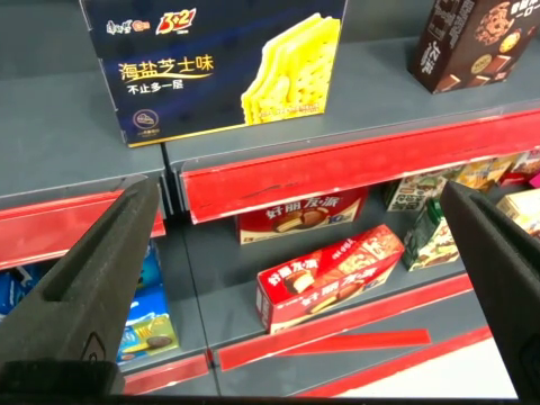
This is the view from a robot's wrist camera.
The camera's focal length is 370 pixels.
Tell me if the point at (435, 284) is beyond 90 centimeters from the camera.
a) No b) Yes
a)
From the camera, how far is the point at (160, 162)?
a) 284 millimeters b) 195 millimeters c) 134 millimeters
a)
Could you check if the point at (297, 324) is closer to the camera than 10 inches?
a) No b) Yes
a)
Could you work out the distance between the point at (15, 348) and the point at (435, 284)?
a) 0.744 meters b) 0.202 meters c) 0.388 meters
a)
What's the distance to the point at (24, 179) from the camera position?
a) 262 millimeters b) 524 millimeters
a)
